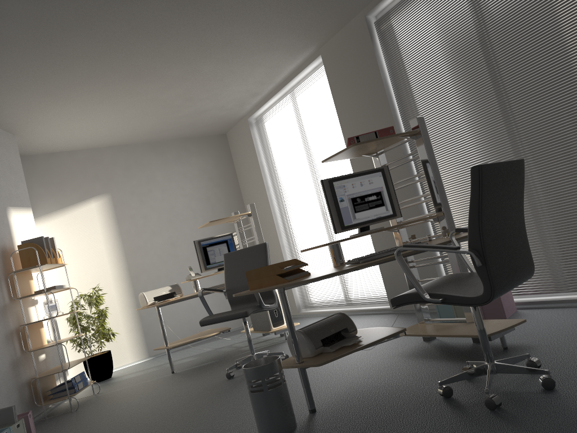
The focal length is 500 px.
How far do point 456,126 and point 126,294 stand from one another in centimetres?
476

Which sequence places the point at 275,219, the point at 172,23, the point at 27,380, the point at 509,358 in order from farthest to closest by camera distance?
the point at 275,219 → the point at 27,380 → the point at 172,23 → the point at 509,358

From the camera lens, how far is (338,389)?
309 cm

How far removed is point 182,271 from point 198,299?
1.55 feet

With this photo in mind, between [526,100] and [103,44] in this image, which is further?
[103,44]

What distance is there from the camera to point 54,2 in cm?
348

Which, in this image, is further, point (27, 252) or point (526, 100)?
point (27, 252)

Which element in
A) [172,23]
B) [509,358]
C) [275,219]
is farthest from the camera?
[275,219]

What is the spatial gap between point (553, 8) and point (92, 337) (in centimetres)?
608

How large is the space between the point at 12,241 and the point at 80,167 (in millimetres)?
1965

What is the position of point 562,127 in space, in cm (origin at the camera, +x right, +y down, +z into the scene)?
(192, -62, 350)

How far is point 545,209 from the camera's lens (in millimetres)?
3721

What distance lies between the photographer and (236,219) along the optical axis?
6115mm

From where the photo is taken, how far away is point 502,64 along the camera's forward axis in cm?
379

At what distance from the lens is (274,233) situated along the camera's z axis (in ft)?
23.6

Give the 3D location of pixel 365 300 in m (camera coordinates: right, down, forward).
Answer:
(0.89, 0.97, 5.79)

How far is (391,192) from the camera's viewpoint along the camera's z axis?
3.48 meters

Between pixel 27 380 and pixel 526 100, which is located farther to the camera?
pixel 27 380

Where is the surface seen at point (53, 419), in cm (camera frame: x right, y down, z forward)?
(-208, 180, 443)

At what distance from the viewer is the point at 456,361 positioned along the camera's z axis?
9.95 ft

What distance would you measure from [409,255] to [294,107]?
3764mm

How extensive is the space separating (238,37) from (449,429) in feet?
12.7

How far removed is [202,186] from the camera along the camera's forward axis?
758cm
